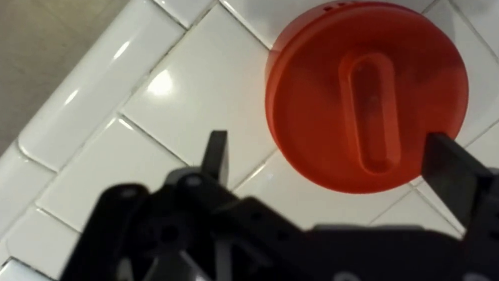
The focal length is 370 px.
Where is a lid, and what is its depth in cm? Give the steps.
Location: (367, 84)
Edge pixels: (266, 97), (467, 97)
Apparent span = 467 − 266 = 201 px
True span ≈ 11.8 cm
Distance = focal length × true span ÷ apparent span = 370 × 11.8 ÷ 201 = 21.7 cm
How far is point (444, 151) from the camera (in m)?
0.142
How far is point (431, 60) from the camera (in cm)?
20.6
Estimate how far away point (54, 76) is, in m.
1.257
